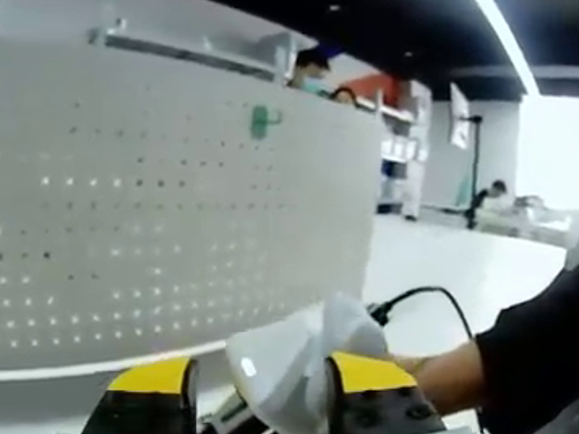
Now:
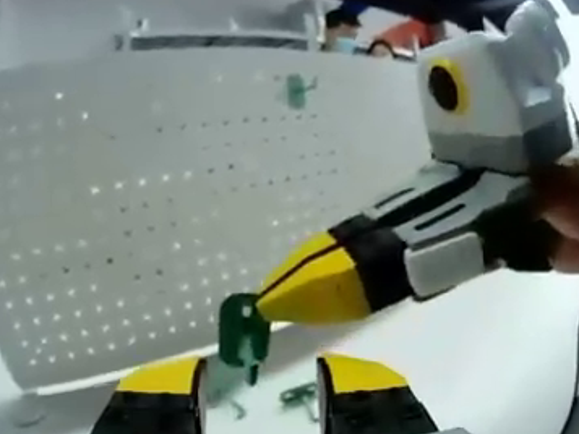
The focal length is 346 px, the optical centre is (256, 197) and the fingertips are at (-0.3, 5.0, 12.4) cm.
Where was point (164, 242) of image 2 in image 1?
[104, 246]
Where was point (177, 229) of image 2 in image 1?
[119, 236]
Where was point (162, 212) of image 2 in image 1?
[107, 217]
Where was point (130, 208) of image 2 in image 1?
[77, 205]
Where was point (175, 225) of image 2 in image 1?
[118, 232]
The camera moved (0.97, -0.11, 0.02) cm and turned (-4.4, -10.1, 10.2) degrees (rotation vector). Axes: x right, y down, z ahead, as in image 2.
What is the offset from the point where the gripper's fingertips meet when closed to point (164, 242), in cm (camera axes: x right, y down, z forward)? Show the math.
In image 1: (104, 246)
Lens distortion: too large to triangulate
Estimated depth ≈ 37.1 cm
Right of the camera ≈ -10.2 cm
Down from the camera ≈ 4.9 cm
Offset = (right, down, depth) - fingertips = (-10.2, 4.9, 37.1) - (-0.3, 5.0, 12.4) = (-9.9, -0.1, 24.7) cm
Between the fingers? no
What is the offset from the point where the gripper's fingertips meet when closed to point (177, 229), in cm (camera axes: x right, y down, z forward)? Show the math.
In image 1: (119, 236)
Lens distortion: too large to triangulate
Estimated depth ≈ 37.7 cm
Right of the camera ≈ -8.8 cm
Down from the camera ≈ 3.5 cm
Offset = (right, down, depth) - fingertips = (-8.8, 3.5, 37.7) - (-0.3, 5.0, 12.4) = (-8.5, -1.5, 25.3) cm
Between the fingers? no
